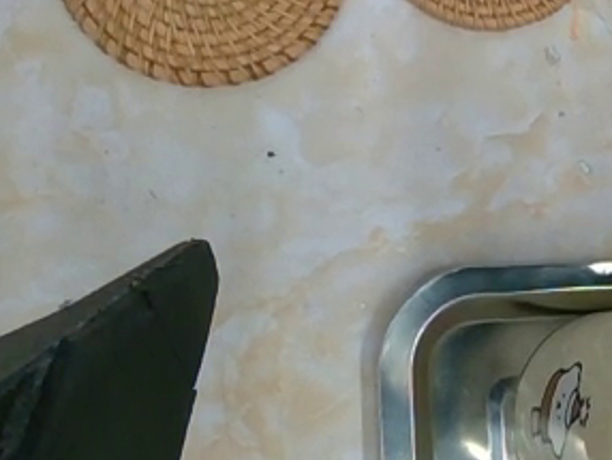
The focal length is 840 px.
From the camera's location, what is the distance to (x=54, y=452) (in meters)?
0.101

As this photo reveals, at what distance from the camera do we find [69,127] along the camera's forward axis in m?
0.308

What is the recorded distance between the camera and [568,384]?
25.5 centimetres

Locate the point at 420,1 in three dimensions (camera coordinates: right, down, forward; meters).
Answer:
(0.044, -0.089, 0.317)

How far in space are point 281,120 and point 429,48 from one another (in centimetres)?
6.4

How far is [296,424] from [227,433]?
23 mm

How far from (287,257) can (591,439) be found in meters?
0.126

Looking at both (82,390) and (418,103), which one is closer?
(82,390)

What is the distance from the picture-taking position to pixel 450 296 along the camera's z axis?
300 millimetres

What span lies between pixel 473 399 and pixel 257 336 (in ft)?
0.263

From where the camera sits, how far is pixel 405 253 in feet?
1.014

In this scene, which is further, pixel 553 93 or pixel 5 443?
pixel 553 93

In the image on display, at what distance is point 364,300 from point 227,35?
0.109m

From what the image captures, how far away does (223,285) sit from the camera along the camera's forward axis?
305mm

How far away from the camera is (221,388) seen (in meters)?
0.301

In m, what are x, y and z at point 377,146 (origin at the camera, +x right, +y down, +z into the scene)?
(0.027, -0.031, 0.313)

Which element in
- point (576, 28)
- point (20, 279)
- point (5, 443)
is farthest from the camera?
point (576, 28)

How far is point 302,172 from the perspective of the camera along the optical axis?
31.0cm

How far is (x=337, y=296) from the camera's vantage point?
1.005 feet

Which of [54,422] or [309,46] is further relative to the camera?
[309,46]

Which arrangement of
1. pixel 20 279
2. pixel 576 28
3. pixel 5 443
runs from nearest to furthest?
pixel 5 443 < pixel 20 279 < pixel 576 28

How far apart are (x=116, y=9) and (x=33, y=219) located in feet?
0.260

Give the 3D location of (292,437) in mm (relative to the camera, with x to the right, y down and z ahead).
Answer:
(-4, 71, 300)
